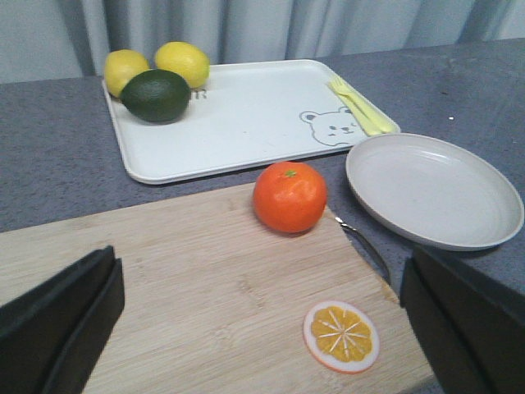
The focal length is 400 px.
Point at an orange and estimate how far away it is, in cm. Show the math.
Position in the image: (290, 194)
Edges: (253, 197), (326, 197)
Span in the image = 326 - 253 = 73 px
Actual span ≈ 7.0 cm
Depth = focal length * actual span / span in the image = 400 * 7.0 / 73 = 38.4 cm
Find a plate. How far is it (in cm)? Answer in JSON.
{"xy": [429, 189], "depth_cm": 48.9}
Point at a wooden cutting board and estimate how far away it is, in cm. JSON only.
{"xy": [223, 289], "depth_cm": 33.2}
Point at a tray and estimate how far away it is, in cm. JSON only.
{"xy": [257, 114], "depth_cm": 58.3}
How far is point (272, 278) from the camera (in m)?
0.346
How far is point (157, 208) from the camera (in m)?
0.394
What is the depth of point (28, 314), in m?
0.070
